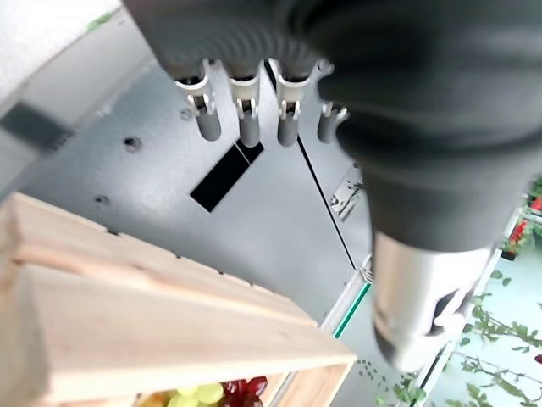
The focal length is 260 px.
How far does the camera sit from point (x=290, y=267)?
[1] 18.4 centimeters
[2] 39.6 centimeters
2

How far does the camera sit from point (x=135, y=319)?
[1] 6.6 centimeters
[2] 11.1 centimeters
2

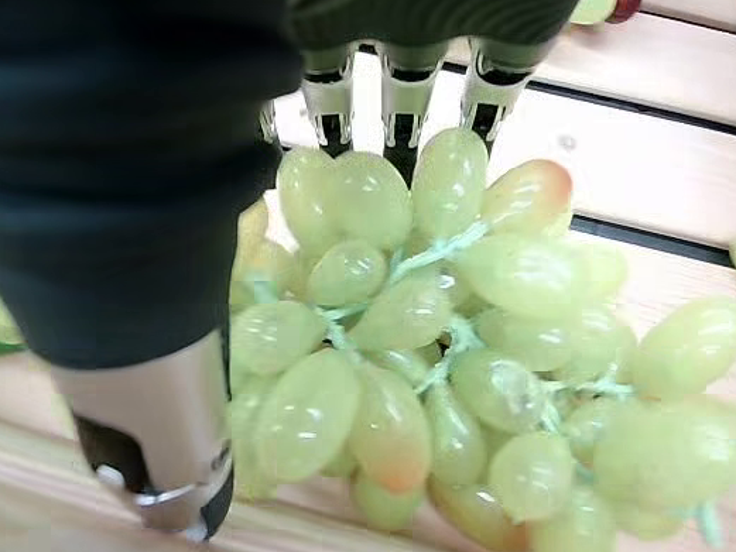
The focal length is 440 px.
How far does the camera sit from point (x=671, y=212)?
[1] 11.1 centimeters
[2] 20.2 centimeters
2

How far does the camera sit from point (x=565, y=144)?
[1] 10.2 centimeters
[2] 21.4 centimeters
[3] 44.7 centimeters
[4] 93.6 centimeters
2

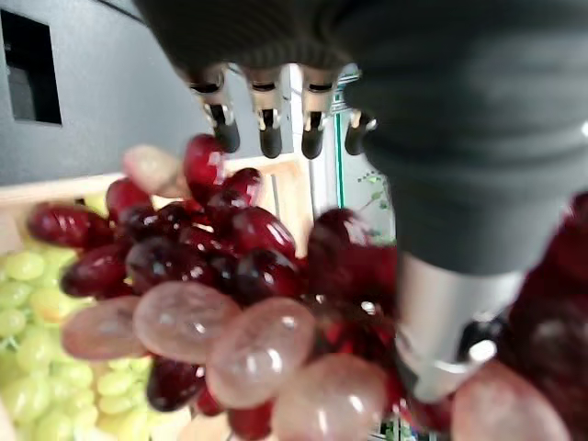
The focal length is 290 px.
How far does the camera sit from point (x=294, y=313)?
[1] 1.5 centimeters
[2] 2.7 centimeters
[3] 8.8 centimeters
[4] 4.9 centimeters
3

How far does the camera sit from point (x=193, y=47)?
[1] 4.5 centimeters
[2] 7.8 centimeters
2

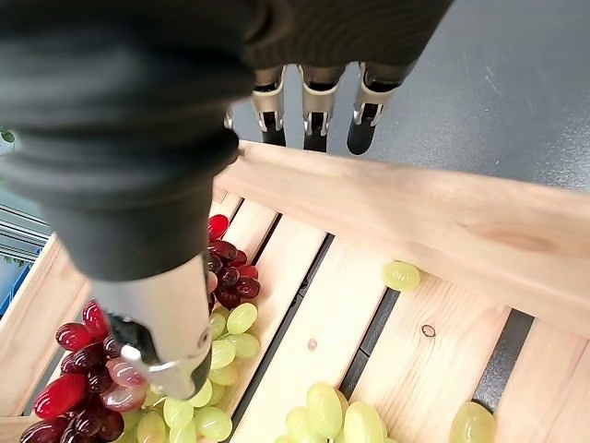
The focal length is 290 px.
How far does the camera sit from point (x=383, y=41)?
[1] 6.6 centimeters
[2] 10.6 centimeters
1

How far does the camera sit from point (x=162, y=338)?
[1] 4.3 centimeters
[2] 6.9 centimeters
2

